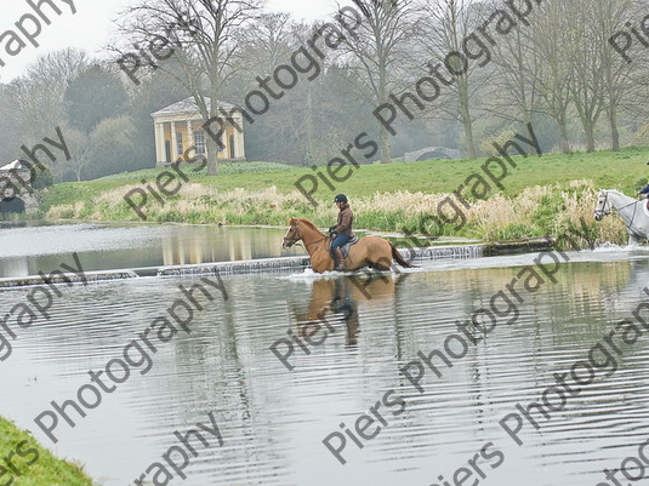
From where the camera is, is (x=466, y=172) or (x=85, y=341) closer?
(x=85, y=341)

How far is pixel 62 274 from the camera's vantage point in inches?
1061

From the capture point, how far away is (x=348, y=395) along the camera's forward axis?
11216 mm

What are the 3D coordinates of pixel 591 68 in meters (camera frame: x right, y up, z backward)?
(14.79, 9.68, -56.82)

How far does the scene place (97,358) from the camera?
14.6 metres

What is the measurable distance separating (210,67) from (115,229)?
69.2 ft

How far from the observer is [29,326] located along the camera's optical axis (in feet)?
60.3

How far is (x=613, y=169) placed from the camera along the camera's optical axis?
4270 cm

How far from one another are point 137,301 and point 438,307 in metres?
6.78

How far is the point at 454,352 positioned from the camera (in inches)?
527

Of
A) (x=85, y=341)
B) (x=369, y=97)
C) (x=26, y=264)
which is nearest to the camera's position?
(x=85, y=341)

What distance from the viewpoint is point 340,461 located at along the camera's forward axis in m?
9.01

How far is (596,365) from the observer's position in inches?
470

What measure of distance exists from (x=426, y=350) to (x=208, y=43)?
179 feet

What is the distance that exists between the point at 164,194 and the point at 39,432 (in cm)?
4877

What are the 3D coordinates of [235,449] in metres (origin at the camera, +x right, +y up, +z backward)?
(-0.81, -1.90, -9.48)

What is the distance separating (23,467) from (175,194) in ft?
161

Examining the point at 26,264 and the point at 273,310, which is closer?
the point at 273,310

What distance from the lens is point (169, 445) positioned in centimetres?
970

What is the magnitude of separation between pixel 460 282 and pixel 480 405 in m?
11.0

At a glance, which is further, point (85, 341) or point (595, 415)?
point (85, 341)

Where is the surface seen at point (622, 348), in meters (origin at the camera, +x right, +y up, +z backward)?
(3.76, -1.33, -12.91)

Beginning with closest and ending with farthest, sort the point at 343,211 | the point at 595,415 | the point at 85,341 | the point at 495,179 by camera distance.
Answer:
the point at 595,415
the point at 85,341
the point at 343,211
the point at 495,179
